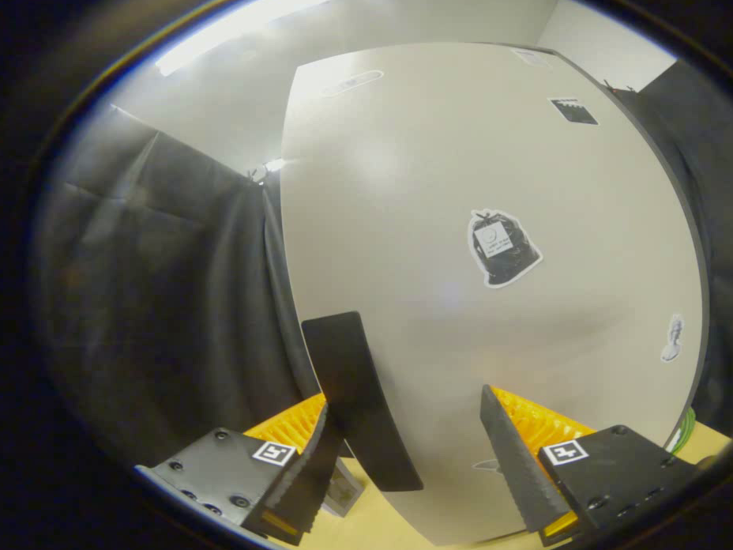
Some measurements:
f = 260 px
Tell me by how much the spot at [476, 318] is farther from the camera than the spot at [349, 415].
2.6 centimetres.
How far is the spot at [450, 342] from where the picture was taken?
14.1 centimetres.
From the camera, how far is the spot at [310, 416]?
10.6 centimetres.
